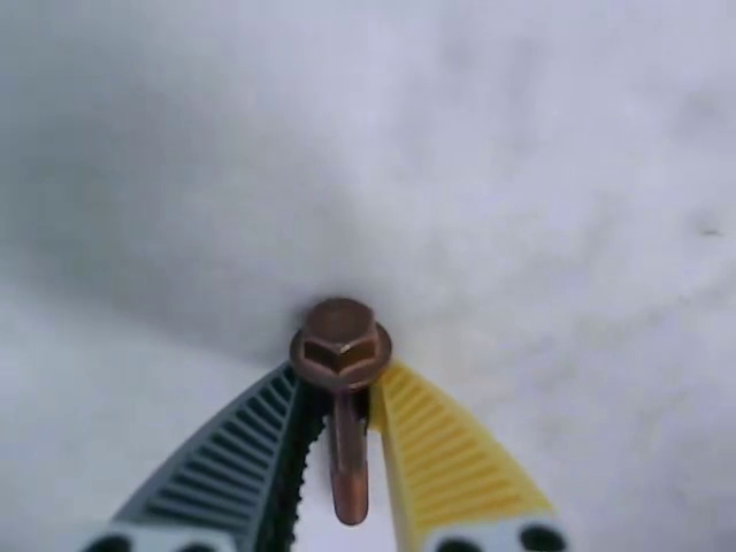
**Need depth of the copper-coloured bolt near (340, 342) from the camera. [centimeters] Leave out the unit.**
11

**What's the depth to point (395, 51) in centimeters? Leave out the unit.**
9

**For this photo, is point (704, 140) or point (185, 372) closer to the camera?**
point (704, 140)

